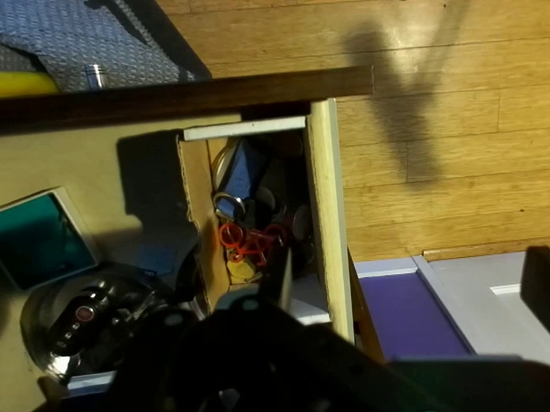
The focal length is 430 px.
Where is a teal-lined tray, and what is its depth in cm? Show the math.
Position in the image: (36, 241)
Edge pixels: (20, 200), (51, 281)
Apparent size = sqrt((51 - 20)^2 + (281 - 200)^2) = 87 px
True size: about 7.2 cm
Distance = focal length * true size / apparent size = 430 * 7.2 / 87 = 35.6 cm
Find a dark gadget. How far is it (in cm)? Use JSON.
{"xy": [76, 325], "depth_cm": 37.5}
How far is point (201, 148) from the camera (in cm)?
32.8
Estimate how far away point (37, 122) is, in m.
0.236
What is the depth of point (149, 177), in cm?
35.9
